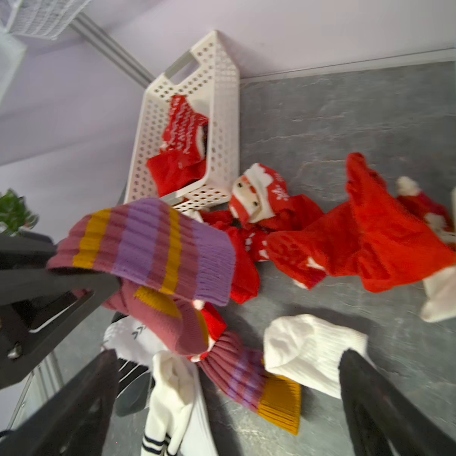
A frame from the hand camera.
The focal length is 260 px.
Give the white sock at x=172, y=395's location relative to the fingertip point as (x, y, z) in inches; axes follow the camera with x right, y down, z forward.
(-2.6, 5.8, 8.5)
